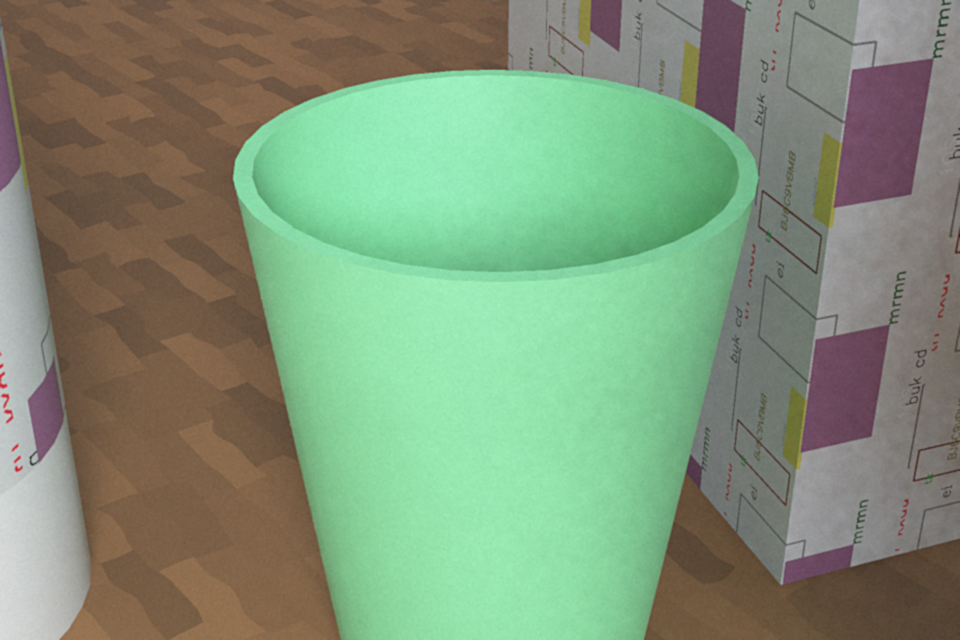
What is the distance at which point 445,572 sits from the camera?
0.780ft

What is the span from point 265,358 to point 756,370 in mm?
141

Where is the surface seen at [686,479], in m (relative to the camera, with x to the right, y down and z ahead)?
(0.047, 0.037, 0.331)

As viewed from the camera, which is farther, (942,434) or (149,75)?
(149,75)

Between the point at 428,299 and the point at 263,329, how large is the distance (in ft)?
0.632

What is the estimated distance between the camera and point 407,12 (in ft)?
2.065

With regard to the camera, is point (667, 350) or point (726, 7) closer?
point (667, 350)

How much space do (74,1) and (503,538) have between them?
48.3 cm

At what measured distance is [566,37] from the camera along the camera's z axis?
354 millimetres

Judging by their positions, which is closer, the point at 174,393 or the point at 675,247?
the point at 675,247

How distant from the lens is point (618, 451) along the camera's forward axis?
8.94 inches

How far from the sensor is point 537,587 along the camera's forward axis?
239 millimetres

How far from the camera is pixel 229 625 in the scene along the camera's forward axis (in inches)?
11.35

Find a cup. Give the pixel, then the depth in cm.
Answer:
[494,383], 21.2 cm

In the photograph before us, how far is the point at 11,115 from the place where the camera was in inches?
9.77

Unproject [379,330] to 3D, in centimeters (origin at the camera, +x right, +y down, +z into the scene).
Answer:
(-1.5, 0.2, 21.1)

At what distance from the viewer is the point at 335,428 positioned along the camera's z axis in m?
0.230

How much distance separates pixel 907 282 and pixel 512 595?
0.316ft
